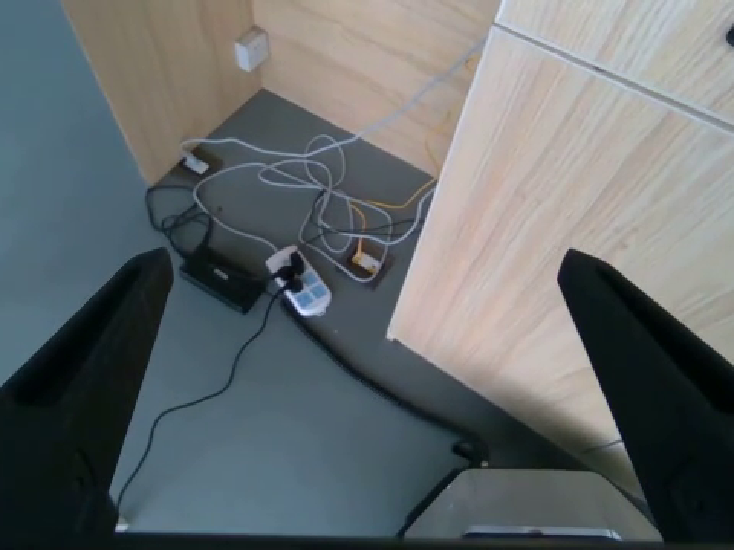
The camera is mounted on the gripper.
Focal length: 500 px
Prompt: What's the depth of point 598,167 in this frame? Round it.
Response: ~0.51 metres

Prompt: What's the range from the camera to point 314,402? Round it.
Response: ~1.01 metres

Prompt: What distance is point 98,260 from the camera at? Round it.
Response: ~1.07 metres

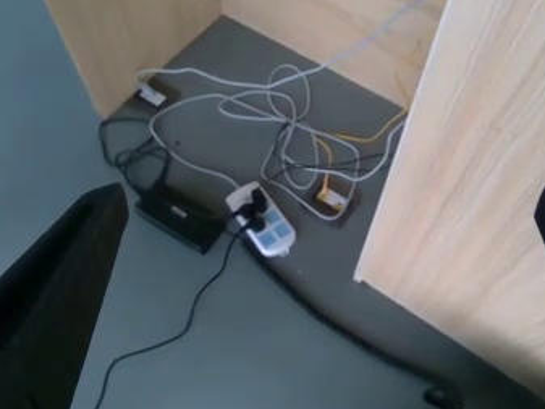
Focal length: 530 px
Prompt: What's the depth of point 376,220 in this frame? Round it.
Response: ~0.83 metres

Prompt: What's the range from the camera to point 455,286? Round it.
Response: ~0.84 metres

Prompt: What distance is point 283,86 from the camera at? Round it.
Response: ~1.25 metres

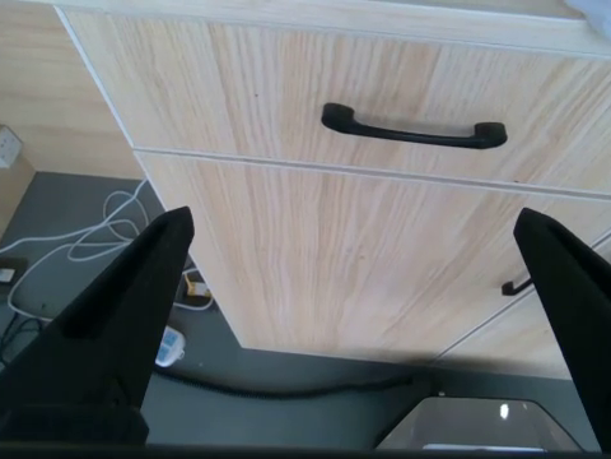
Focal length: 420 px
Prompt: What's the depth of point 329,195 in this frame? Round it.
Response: ~0.40 metres

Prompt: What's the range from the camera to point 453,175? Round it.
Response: ~0.35 metres

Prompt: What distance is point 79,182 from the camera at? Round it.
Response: ~1.14 metres

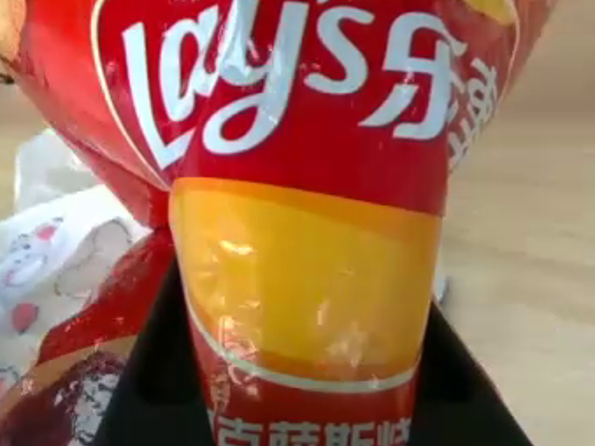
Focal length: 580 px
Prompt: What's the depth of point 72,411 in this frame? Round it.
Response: ~0.09 metres

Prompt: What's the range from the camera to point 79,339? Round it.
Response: ~0.11 metres

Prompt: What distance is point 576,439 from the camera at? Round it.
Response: ~0.29 metres

